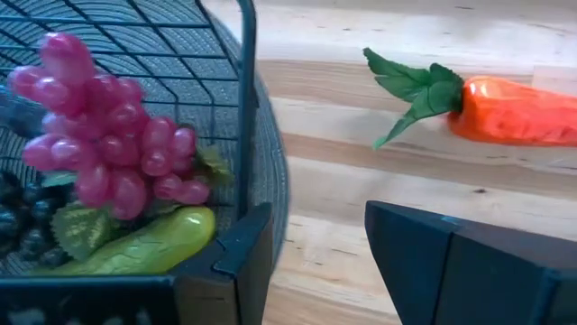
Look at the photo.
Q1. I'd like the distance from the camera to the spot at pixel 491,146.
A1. It's 8 in away.

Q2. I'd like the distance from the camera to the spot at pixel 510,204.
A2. It's 8 in away.

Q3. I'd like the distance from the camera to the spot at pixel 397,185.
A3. It's 9 in away.

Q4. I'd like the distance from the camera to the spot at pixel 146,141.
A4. It's 7 in away.

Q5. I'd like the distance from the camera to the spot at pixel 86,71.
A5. It's 6 in away.

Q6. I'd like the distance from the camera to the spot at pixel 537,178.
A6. It's 8 in away.

